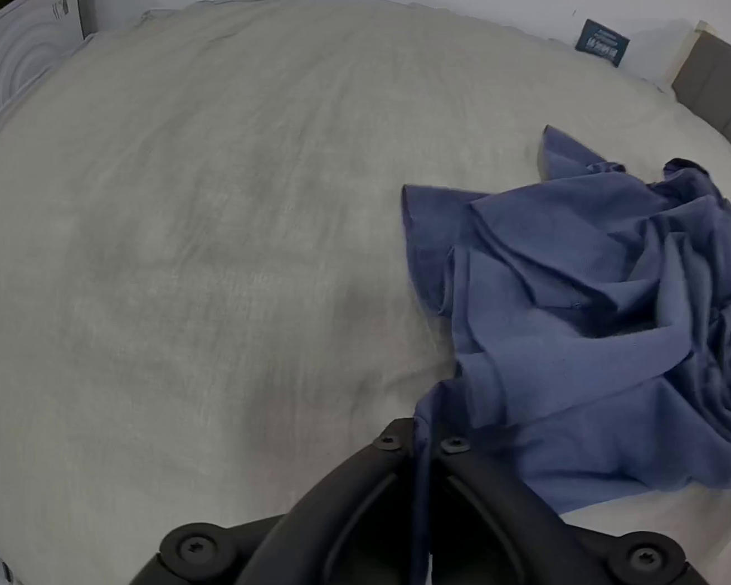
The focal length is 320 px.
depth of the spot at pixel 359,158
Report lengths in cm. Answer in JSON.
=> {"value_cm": 19.0}
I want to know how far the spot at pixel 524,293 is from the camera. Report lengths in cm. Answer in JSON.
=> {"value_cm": 14.1}
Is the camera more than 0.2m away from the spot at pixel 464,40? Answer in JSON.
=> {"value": true}
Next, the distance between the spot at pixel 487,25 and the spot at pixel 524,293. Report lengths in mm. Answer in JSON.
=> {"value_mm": 769}
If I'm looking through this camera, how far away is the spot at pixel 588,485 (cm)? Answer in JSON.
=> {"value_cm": 9.7}
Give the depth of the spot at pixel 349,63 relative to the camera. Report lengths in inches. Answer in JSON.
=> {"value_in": 10.8}
